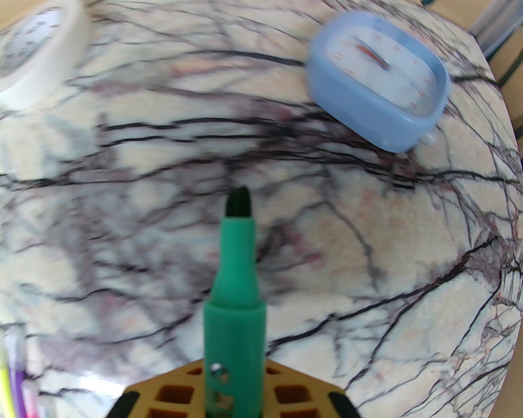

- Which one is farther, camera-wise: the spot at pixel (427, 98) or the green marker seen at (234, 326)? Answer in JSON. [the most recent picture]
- {"answer": "spot at pixel (427, 98)"}
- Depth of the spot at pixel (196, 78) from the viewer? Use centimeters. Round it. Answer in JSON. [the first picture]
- {"answer_cm": 17}
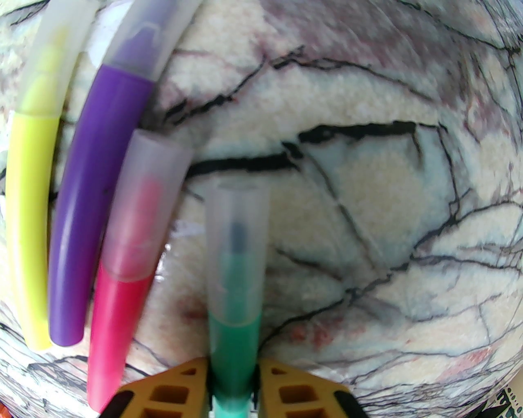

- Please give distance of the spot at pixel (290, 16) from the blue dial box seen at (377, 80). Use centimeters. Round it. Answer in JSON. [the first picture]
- {"answer_cm": 10}
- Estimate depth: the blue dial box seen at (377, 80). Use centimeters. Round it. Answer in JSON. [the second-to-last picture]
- {"answer_cm": 13}
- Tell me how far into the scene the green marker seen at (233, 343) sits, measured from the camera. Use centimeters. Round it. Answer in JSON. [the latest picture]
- {"answer_cm": 7}
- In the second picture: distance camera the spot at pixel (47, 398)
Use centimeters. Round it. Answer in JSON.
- {"answer_cm": 12}
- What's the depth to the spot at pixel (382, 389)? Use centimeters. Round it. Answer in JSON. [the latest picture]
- {"answer_cm": 10}
